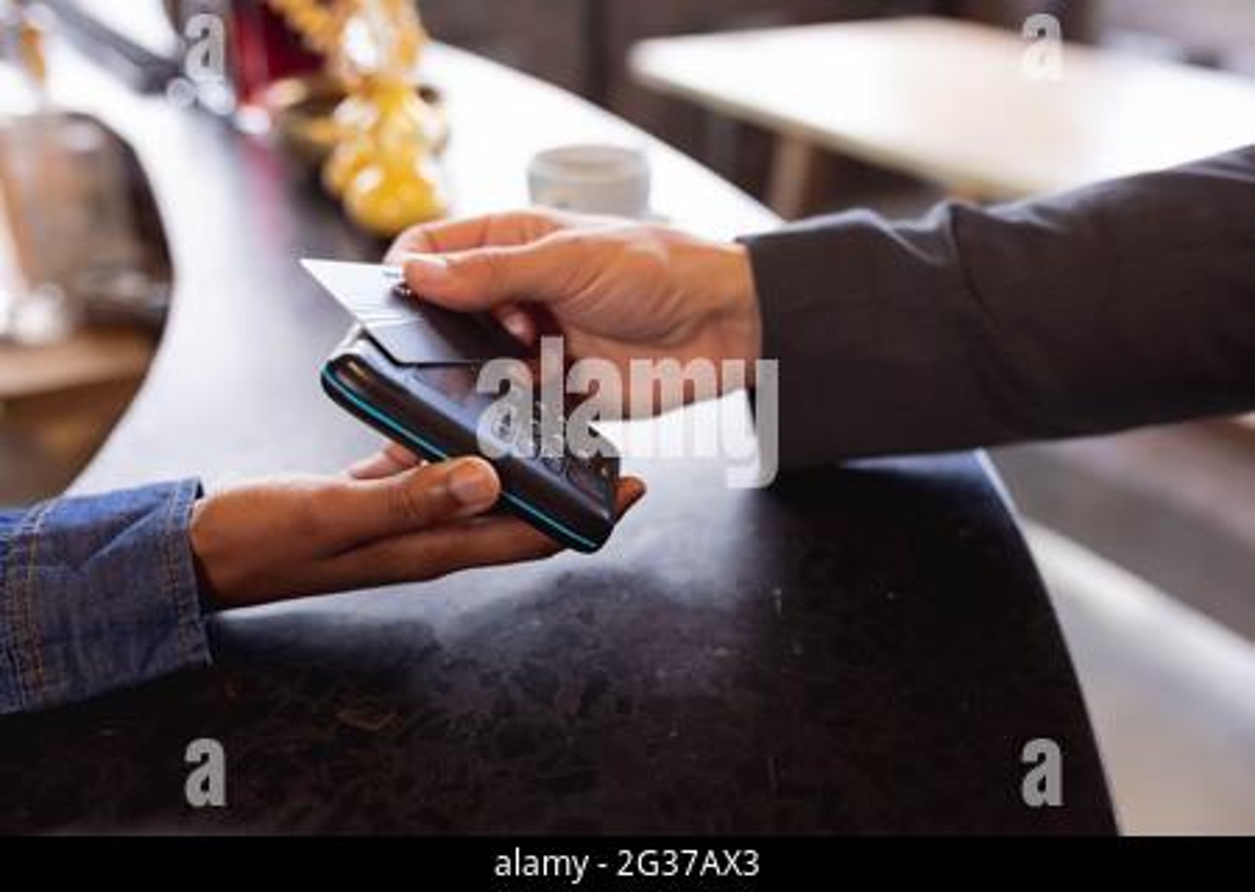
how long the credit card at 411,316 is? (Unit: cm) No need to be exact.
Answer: 8
